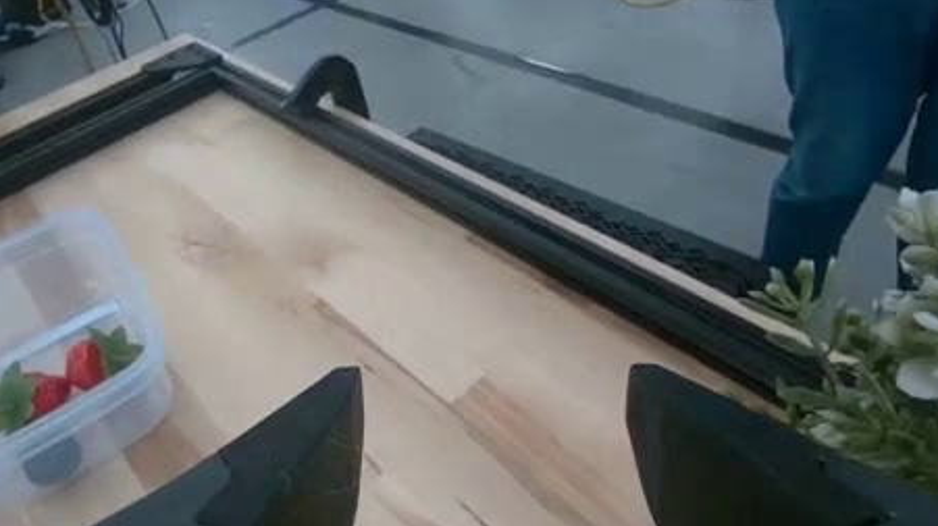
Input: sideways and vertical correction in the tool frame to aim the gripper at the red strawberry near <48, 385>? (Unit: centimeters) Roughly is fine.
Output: left: 21, down: 12
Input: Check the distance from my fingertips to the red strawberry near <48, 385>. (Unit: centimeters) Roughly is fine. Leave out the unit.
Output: 31
